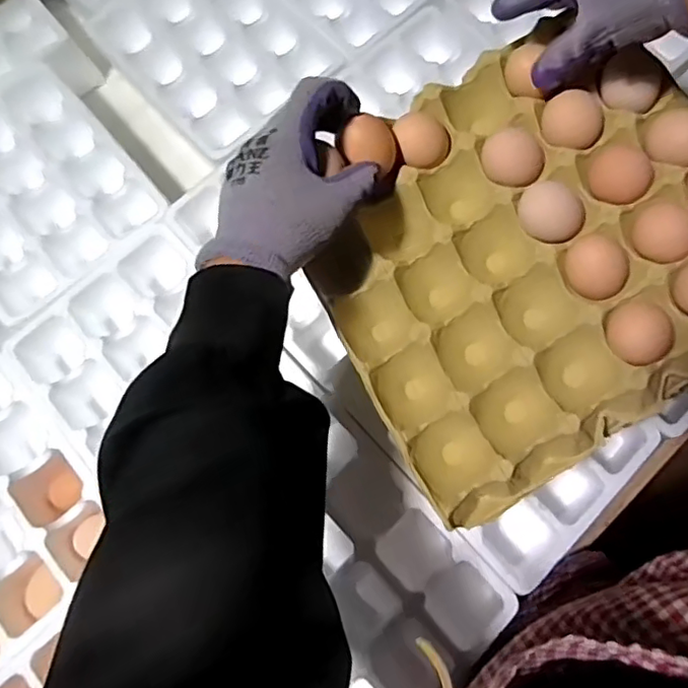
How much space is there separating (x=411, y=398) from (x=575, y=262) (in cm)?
14.8

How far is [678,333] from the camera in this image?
0.340 meters

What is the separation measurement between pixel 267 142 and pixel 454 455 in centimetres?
23.6

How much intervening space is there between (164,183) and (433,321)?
424mm

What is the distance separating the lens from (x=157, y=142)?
2.378ft

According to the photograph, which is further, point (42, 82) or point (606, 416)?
point (42, 82)

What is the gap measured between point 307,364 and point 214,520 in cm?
28.0

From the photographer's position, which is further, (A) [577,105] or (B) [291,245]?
(A) [577,105]

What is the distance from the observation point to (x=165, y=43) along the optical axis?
686 millimetres

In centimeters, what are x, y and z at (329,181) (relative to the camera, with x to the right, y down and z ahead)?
(-0.6, -9.9, 34.7)

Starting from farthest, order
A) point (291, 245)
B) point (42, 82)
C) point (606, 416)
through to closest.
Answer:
point (42, 82), point (606, 416), point (291, 245)

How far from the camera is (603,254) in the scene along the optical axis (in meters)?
0.351

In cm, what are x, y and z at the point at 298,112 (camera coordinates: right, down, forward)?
(-2.4, -13.7, 33.6)

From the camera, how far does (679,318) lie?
0.343 metres

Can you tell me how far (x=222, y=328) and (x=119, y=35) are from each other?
0.538 meters

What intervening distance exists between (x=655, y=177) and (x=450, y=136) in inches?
5.91

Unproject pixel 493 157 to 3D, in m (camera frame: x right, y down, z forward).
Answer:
(0.107, -0.132, 0.388)

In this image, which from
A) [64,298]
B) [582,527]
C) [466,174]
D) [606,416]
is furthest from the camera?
[64,298]

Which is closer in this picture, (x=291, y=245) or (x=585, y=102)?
(x=291, y=245)

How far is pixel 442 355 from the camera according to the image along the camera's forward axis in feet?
1.290

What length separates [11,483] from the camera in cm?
58.2

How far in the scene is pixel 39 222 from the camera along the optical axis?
0.692 metres

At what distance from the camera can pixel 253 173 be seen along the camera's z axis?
338 millimetres
